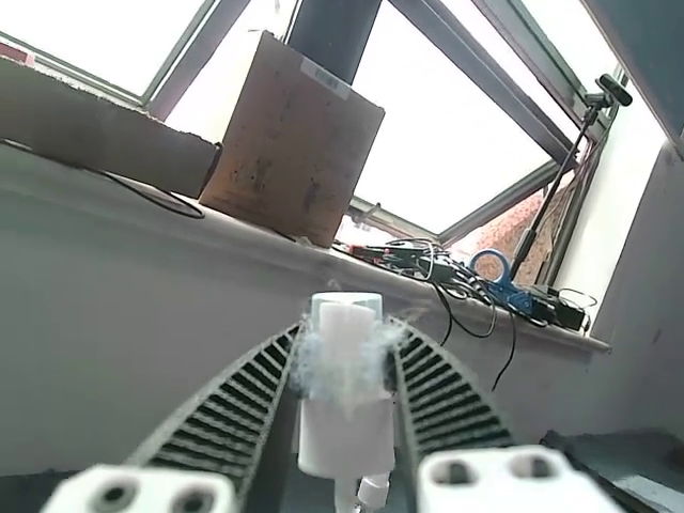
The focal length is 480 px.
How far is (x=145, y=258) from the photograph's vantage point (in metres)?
0.439

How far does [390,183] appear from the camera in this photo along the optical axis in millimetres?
1517

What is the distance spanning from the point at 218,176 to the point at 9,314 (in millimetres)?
234

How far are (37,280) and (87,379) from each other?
105 mm

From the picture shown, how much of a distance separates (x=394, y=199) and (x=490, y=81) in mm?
521

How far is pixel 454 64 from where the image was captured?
1.099m

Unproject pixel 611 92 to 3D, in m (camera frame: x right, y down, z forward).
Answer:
(0.697, -0.424, 1.253)

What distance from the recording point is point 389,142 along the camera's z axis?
133.4cm

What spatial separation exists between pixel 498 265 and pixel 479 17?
0.545m

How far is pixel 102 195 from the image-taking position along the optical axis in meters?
0.387

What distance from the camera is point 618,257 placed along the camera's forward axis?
5.117 feet

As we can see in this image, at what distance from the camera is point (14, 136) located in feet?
1.119

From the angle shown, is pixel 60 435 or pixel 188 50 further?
pixel 188 50

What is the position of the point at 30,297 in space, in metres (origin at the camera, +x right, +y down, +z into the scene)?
(-0.251, 0.033, 0.388)

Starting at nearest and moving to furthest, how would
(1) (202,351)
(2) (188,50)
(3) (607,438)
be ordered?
(1) (202,351) → (2) (188,50) → (3) (607,438)

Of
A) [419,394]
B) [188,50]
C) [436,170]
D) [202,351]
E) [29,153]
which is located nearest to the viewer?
[419,394]

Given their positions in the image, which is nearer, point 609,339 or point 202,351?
point 202,351

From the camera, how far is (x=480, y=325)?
886 millimetres

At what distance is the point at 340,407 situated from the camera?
0.395ft

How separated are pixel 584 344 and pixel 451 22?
96.3 centimetres

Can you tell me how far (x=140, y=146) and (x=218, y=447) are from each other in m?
0.351

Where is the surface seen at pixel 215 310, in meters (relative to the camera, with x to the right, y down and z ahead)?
(-0.134, 0.057, 0.506)

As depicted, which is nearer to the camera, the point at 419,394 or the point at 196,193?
the point at 419,394
